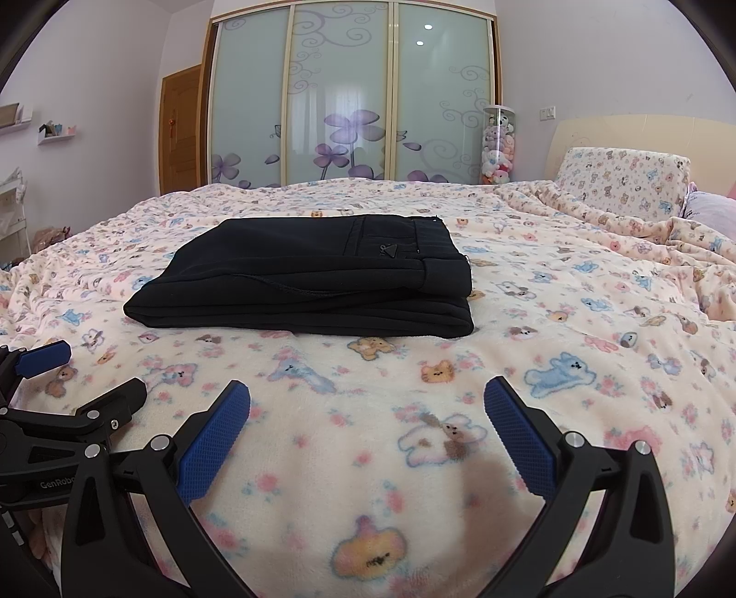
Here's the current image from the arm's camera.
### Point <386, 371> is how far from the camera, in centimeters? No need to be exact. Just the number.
18

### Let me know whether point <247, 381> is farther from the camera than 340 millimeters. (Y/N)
N

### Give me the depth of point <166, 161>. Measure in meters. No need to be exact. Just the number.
2.32

